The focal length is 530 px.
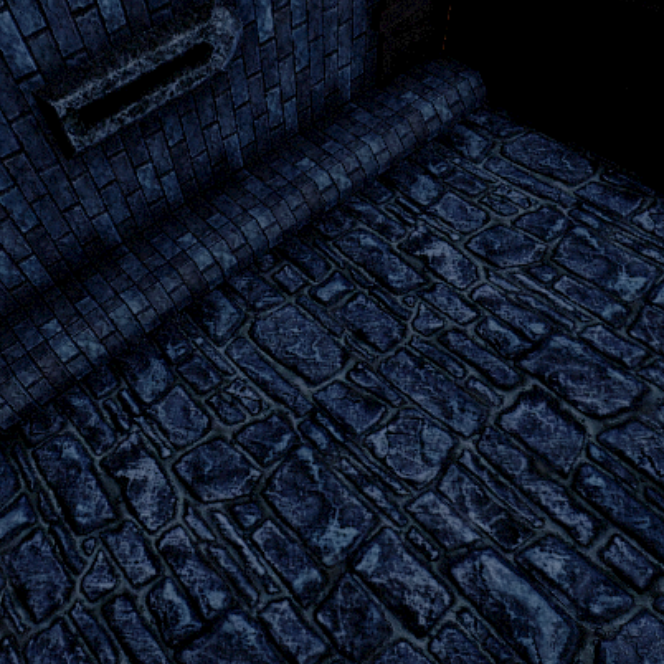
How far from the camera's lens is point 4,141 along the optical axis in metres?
3.76

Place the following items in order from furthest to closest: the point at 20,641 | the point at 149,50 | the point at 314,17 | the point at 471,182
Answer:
1. the point at 471,182
2. the point at 314,17
3. the point at 149,50
4. the point at 20,641

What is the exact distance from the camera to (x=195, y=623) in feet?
11.2

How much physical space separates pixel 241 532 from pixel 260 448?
0.69 m

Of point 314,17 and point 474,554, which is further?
point 314,17

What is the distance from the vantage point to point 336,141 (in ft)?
19.2

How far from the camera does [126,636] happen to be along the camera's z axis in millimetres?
3366

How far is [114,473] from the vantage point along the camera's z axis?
4060mm

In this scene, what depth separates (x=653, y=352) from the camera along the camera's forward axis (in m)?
4.67

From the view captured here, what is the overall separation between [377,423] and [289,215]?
2.32 m

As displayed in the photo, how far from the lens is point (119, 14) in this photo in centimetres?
389

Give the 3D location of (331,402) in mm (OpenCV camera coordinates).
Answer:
(-25, 602, 4428)

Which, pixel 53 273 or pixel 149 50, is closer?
pixel 149 50

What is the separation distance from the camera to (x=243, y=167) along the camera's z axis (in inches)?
222

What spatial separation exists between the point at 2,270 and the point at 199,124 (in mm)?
2179

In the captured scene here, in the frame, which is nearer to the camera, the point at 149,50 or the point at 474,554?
the point at 474,554

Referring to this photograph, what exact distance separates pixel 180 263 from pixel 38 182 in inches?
53.1

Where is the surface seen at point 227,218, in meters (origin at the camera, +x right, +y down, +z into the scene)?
(-1.05, -1.09, 5.23)

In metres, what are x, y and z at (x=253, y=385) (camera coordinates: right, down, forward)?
(-0.70, 0.48, 4.53)

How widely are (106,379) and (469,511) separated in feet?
10.7

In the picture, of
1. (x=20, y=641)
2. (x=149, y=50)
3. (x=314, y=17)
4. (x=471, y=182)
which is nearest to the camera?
(x=20, y=641)

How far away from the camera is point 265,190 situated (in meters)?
5.44

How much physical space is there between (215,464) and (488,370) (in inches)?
94.0
